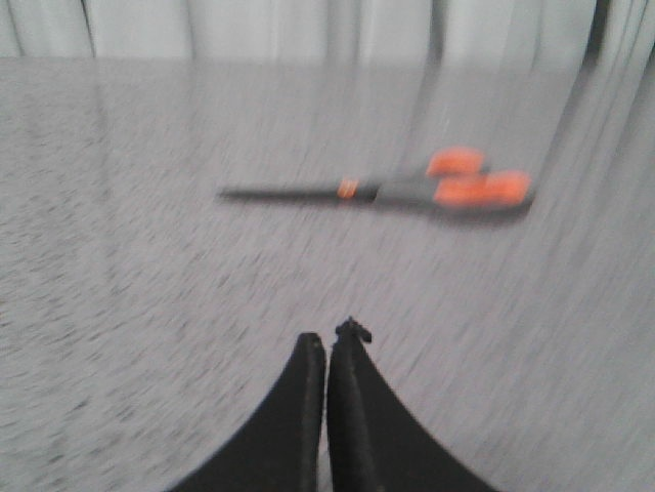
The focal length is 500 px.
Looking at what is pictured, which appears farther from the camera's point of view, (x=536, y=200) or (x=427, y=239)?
(x=536, y=200)

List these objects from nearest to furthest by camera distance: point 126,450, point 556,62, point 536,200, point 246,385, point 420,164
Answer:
point 126,450 → point 246,385 → point 536,200 → point 420,164 → point 556,62

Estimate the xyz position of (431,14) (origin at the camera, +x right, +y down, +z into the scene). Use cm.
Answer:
(12.7, -26.0, 62.7)

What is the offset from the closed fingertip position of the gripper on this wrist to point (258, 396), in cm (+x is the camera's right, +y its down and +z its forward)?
(-2.4, 2.8, 6.4)

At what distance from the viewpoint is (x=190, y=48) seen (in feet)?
1.857

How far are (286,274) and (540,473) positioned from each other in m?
0.132

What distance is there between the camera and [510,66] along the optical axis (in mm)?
669

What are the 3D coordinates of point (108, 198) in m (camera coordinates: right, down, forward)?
(-0.126, -0.016, 0.292)

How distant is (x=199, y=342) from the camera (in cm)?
20.0

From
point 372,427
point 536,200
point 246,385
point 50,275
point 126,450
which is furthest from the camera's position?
point 536,200

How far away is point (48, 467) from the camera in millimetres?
151

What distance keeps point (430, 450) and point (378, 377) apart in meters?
0.022

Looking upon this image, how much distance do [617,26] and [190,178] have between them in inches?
26.28

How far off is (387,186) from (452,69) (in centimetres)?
35.9

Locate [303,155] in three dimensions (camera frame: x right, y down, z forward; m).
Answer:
(-0.018, -0.052, 0.370)

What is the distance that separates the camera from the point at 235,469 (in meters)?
0.064

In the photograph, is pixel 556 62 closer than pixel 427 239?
No

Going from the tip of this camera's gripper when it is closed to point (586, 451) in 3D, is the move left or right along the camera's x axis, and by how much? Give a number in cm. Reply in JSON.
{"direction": "right", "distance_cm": 9.0}

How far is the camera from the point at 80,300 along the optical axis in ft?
0.704

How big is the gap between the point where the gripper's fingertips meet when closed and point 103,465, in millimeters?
86

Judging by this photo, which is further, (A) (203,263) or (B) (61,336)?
(A) (203,263)

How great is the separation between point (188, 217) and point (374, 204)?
111mm

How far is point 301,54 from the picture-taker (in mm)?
595

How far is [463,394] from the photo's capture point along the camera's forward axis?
190 millimetres

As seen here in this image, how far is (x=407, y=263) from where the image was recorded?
260 millimetres

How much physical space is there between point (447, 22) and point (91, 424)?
0.611 m

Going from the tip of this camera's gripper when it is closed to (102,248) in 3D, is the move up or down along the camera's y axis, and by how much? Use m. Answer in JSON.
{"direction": "up", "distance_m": 0.022}
